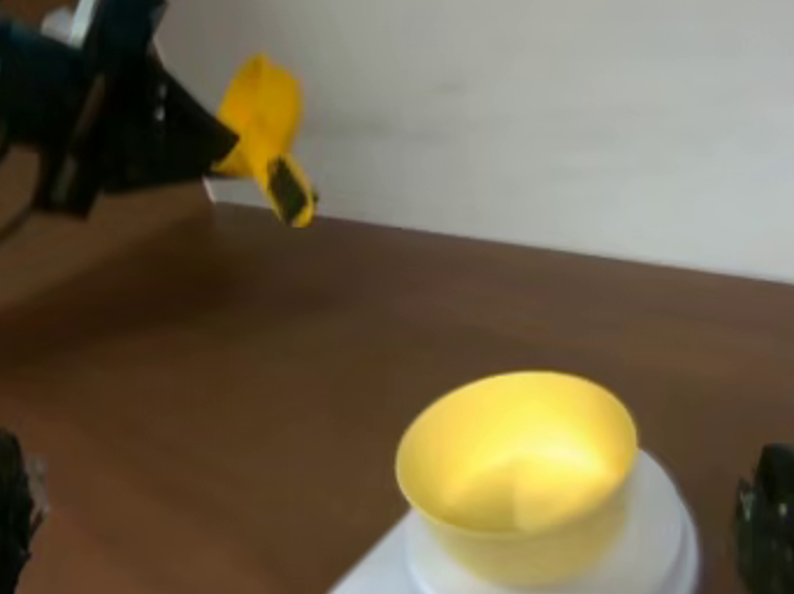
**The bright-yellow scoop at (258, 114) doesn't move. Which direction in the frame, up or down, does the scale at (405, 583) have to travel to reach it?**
up

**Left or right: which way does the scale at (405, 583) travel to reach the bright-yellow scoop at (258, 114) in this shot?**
left

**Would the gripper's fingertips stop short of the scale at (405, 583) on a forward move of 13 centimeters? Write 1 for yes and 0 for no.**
1

